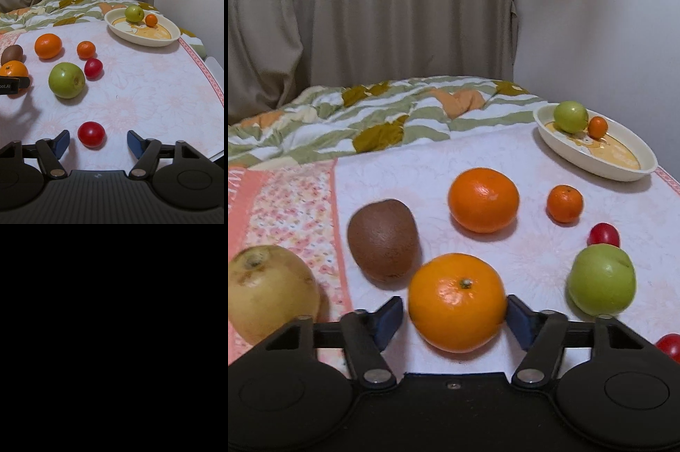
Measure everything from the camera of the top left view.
the tiny mandarin at (x=151, y=20) camera depth - 31.7 centimetres.
the red tomato at (x=91, y=133) depth value - 15.5 centimetres.
the pink-and-white tablecloth at (x=151, y=88)-the oval cream dish at (x=132, y=38) closer to camera - The pink-and-white tablecloth.
